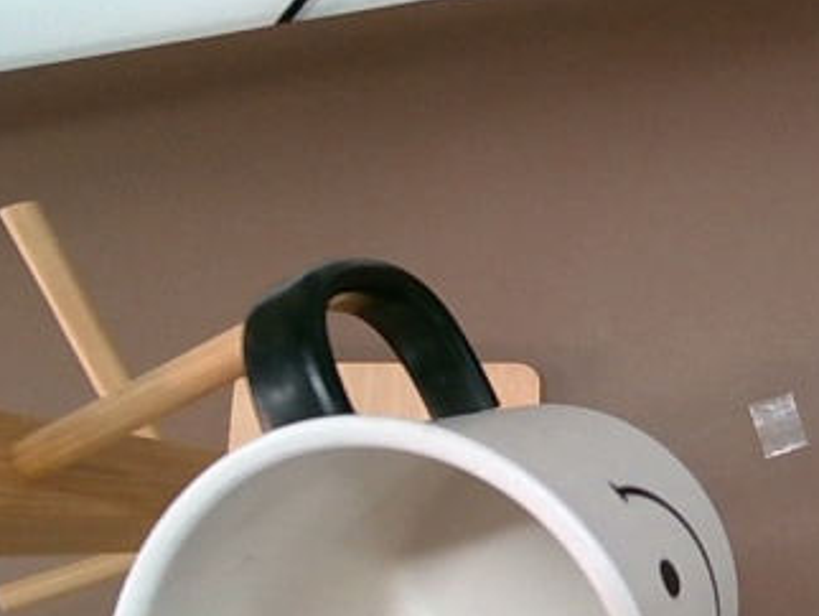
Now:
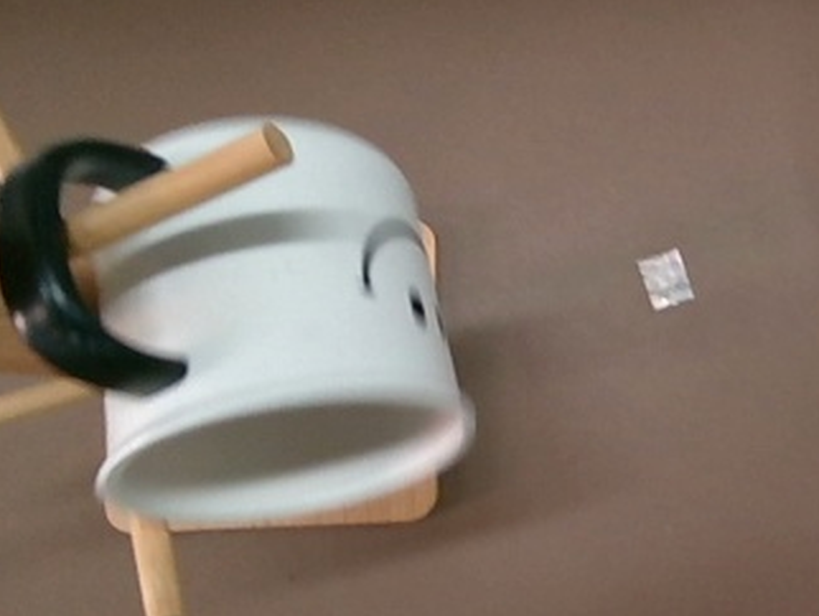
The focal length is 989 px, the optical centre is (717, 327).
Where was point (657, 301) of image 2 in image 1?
[769, 449]
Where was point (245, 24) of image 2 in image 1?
[369, 171]
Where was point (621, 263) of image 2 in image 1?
[732, 408]
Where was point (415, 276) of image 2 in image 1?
moved
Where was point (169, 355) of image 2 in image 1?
moved
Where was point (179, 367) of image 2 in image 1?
moved
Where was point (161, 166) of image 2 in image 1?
moved
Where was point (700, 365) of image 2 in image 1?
[815, 518]
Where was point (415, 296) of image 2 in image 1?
moved
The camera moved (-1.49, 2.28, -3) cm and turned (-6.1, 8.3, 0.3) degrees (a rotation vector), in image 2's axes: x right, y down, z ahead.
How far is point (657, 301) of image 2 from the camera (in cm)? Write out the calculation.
Match in image 1: (769, 449)
Lens distortion: small
Without the rotation = (769, 449) rotated by (6.1, -8.3, -0.3) degrees = (626, 343)
Parallax in y = 343 - 301 = 42 px
Pixels from centre = 343 - 327 = 16 px
Depth = (focal length * move down - pixels from centre * move ahead) / parallax = (989 * 2.28 - 16 * (-3)) / 42 = (2254.92 - (-48)) / 42 = 2302.92 / 42 = 54.8 cm
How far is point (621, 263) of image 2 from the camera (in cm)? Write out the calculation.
Match in image 1: (732, 408)
Lens distortion: small
Without the rotation = (732, 408) rotated by (6.1, -8.3, -0.3) degrees = (588, 303)
Parallax in y = 303 - 263 = 40 px
Pixels from centre = 303 - 327 = -24 px
Depth = (focal length * move down - pixels from centre * move ahead) / parallax = (989 * 2.28 - (-24) * (-3)) / 40 = (2254.92 - 72) / 40 = 2182.92 / 40 = 54.6 cm
